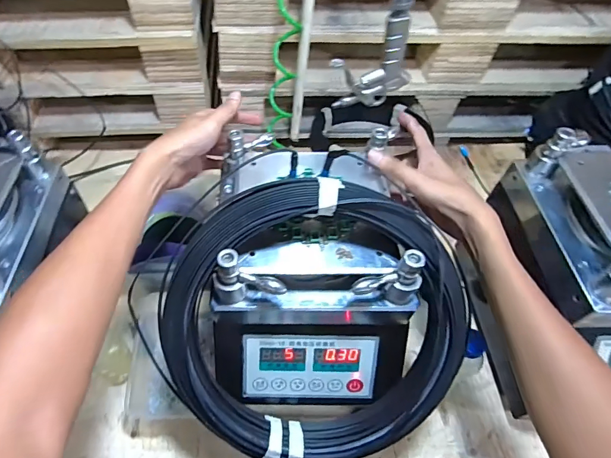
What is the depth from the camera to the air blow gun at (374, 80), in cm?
47.0
